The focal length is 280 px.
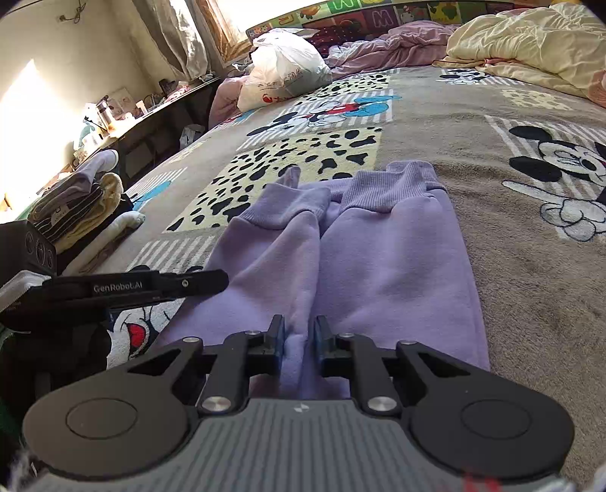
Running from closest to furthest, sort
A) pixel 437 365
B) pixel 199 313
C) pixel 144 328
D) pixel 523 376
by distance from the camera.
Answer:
pixel 437 365 < pixel 523 376 < pixel 199 313 < pixel 144 328

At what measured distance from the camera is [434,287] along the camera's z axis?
14.3 centimetres

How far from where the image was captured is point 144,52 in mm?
1491

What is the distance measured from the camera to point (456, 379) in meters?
0.061

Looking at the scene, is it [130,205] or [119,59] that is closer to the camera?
[130,205]

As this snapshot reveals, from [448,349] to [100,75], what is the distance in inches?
91.24

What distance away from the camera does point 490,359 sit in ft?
0.409

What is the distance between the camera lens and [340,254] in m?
0.188

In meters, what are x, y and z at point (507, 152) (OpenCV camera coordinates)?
(0.250, -0.124, 0.254)

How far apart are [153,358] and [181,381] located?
0.045 ft

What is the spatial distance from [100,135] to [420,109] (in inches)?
60.73

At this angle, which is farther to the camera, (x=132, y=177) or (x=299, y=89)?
(x=132, y=177)

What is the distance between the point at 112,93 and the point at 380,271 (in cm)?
220.0

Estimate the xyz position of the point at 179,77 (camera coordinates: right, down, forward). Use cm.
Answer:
(-81.8, -121.8, 151.3)

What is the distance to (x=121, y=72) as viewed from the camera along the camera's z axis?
1451 mm

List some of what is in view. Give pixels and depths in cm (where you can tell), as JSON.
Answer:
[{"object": "cream duvet", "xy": [530, 45]}, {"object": "white plastic bag", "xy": [284, 68], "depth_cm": 81.8}]

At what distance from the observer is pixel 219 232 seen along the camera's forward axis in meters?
0.324

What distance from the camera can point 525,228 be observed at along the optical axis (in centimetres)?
17.6
